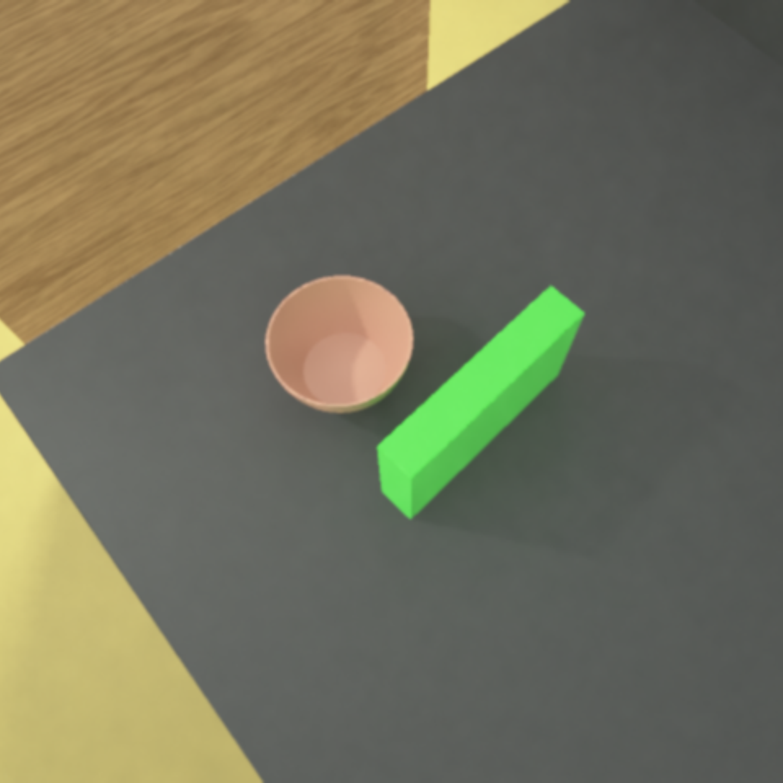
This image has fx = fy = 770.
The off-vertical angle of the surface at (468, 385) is 90°.
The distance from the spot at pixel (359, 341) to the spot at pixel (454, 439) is 159 mm.
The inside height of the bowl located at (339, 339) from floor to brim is 50 mm.
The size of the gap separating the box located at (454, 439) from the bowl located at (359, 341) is 37 mm.
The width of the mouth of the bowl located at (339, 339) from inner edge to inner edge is 100 mm.
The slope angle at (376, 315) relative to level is 67°.
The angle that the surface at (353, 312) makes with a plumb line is 25°.
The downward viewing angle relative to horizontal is 67°.
